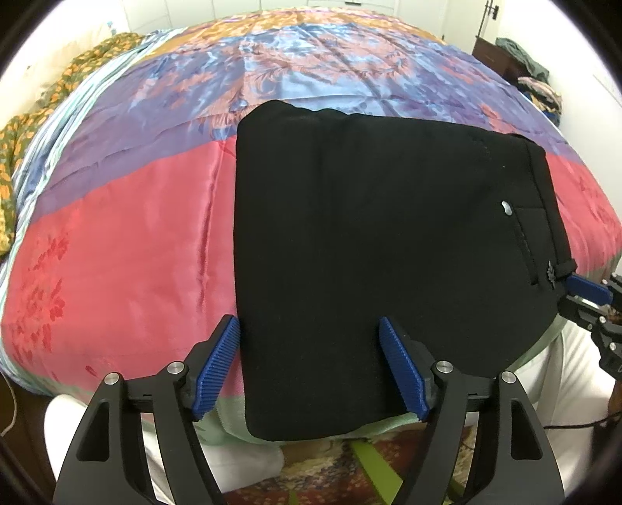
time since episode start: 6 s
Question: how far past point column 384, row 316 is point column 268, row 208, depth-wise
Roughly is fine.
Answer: 0.03 m

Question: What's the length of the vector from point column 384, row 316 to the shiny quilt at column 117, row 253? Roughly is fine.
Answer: 0.23 m

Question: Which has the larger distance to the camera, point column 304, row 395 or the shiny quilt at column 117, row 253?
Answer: The shiny quilt at column 117, row 253

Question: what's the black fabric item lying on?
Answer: it's lying on top of the colorful shiny bedspread.

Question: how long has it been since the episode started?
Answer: it's been 6 seconds since the episode started.

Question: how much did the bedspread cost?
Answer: can't tell from the photo

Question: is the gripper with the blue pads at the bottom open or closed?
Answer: it's open

